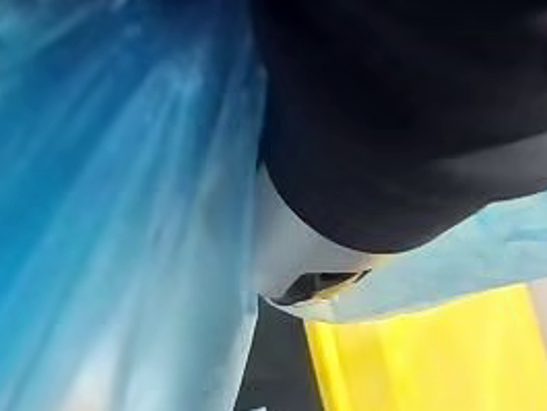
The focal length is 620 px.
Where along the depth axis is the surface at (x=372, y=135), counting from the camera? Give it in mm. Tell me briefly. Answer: The camera sees the surface at (x=372, y=135) at a depth of 67 millimetres.
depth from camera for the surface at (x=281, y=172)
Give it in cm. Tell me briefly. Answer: The distance from the camera to the surface at (x=281, y=172) is 8.1 centimetres.
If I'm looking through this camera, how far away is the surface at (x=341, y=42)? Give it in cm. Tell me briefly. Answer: The range from the camera to the surface at (x=341, y=42) is 6.1 centimetres.
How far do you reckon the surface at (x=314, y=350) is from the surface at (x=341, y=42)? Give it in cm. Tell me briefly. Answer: Measured in 3D, the distance from the surface at (x=314, y=350) to the surface at (x=341, y=42) is 38.9 centimetres.
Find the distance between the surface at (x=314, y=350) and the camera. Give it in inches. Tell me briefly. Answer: The distance from the camera to the surface at (x=314, y=350) is 17.0 inches.
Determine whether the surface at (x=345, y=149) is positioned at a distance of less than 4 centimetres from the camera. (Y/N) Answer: N
